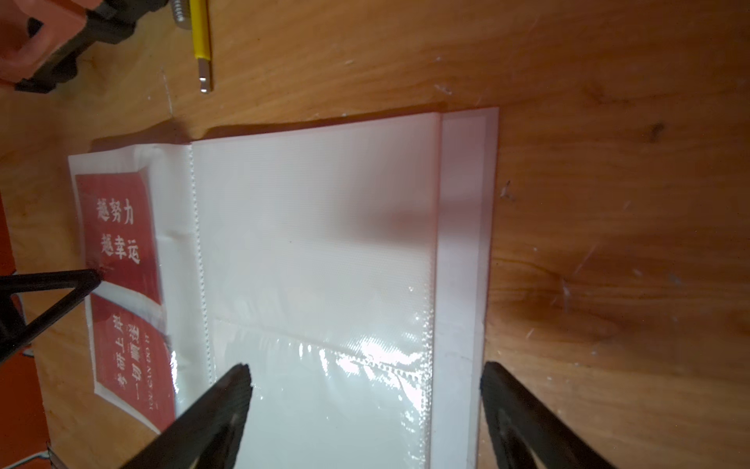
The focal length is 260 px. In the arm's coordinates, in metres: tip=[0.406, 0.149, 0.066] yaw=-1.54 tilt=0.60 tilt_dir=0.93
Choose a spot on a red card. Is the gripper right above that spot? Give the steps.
Red card: at (113, 196)
Going straight down, the gripper lands at: (411, 327)
Gap right in the picture ≈ -0.281 m
Gap up in the picture ≈ 0.062 m
Picture right, in the arm's axes = (cos(yaw), sin(yaw)) = (cos(-1.54), sin(-1.54)) = (0.031, -1.000)
Picture up, in the arm's axes = (-sin(yaw), cos(yaw)) = (1.000, 0.031)
Move = gap right · picture right + gap up · picture up = -0.281 · (0.031, -1.000) + 0.062 · (1.000, 0.031) = (0.053, 0.283) m
Goal = tip + move = (0.406, 0.149) + (0.053, 0.283) = (0.459, 0.432) m
Distance to move = √(0.053² + 0.283²) = 0.288 m
Lined up (within 0.02 m)? 0.288 ≥ 0.02, so no
